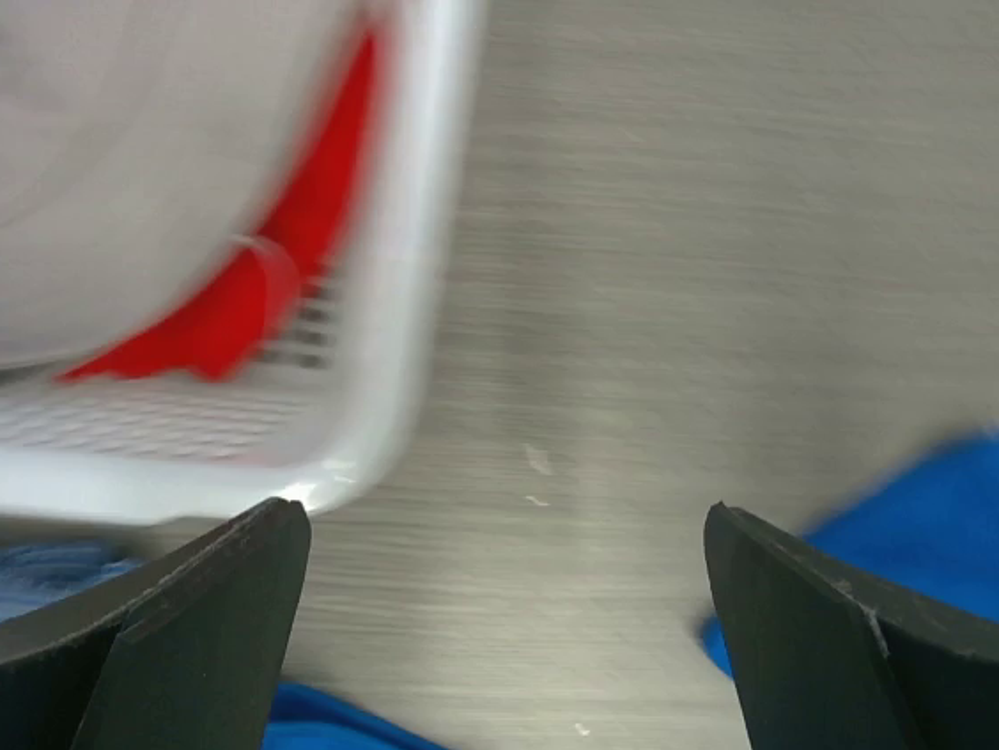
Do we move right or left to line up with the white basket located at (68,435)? left
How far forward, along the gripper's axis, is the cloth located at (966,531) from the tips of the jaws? 3.1 in
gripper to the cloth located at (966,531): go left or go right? right
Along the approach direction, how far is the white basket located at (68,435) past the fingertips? 2.1 in
